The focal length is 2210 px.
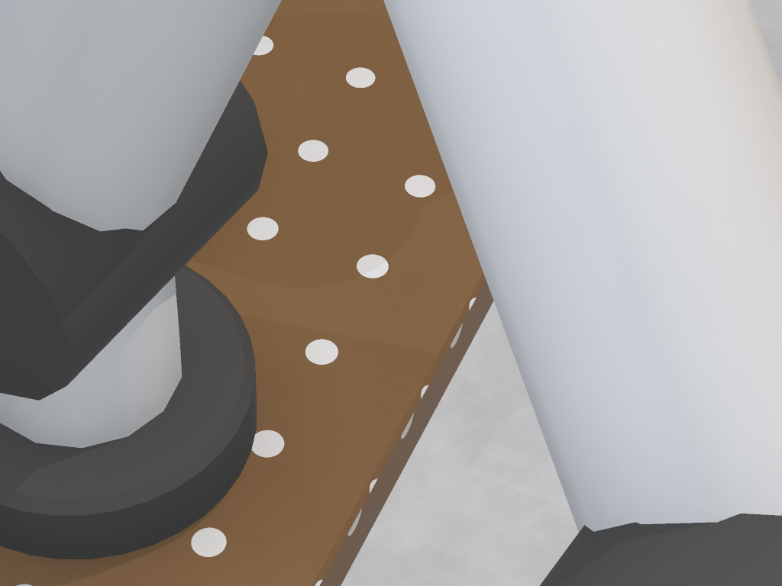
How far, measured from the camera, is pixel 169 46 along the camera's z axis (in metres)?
0.594

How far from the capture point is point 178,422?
0.784m

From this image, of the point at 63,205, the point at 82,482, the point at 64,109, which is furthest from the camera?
the point at 82,482

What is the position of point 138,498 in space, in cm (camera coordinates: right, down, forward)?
(-8.7, 7.1, 76.5)

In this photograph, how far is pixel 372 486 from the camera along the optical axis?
81.3 centimetres

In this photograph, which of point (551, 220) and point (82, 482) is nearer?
point (551, 220)

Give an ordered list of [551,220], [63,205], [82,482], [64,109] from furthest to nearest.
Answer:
[82,482], [63,205], [64,109], [551,220]

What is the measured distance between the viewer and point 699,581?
444 millimetres

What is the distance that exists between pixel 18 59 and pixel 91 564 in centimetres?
22.7

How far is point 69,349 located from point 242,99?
10.3 cm

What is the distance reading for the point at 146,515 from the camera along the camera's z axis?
0.772 metres

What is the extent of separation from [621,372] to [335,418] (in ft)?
1.254

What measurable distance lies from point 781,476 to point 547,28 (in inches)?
4.08

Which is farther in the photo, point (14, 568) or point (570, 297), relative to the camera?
point (14, 568)

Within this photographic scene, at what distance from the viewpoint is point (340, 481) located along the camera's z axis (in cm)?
81.2

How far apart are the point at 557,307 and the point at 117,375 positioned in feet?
1.054

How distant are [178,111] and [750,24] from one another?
0.214 metres

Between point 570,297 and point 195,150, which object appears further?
point 195,150

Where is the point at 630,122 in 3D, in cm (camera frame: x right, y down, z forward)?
(4.8, -3.4, 44.5)

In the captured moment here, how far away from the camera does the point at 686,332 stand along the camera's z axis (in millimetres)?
451

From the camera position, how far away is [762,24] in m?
2.014

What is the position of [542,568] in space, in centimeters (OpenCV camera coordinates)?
(11.1, 20.2, 162.2)

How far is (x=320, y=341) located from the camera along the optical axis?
855 millimetres
